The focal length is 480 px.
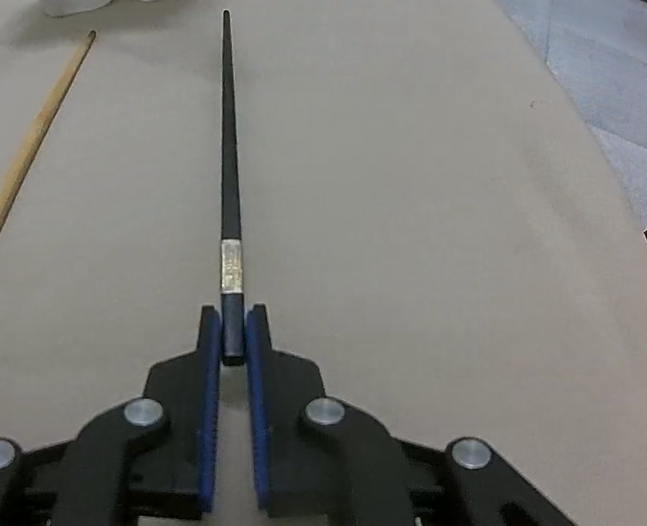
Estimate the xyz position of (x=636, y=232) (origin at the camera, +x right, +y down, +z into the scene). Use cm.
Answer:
(13.7, -0.8, 17.2)

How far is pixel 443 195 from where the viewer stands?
0.183m

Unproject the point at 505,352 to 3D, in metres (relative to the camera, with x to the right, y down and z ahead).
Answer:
(0.060, 0.030, 0.145)

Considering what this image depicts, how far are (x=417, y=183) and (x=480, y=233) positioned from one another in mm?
33

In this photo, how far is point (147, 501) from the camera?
0.213 ft

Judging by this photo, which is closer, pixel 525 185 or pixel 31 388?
pixel 31 388

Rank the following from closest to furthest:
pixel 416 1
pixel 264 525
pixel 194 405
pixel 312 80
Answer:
pixel 194 405
pixel 264 525
pixel 312 80
pixel 416 1

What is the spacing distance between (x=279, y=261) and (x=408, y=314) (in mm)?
48

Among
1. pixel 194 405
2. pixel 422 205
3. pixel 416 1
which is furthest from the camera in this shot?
pixel 416 1

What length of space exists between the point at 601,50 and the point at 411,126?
4.740ft

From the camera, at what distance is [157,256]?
0.165 metres

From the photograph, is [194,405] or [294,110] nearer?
[194,405]

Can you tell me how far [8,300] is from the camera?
0.151 metres

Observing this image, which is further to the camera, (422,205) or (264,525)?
(422,205)

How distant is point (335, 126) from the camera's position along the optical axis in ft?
0.675

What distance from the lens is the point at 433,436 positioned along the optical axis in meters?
0.131

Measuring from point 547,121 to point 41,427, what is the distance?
0.818ft

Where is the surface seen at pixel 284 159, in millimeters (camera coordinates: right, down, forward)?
(-16, -43, 193)

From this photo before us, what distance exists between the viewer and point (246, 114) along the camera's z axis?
0.690 ft

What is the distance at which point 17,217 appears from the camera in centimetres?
17.4

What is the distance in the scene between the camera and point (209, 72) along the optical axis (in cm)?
23.1

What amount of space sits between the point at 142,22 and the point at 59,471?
11.56 inches
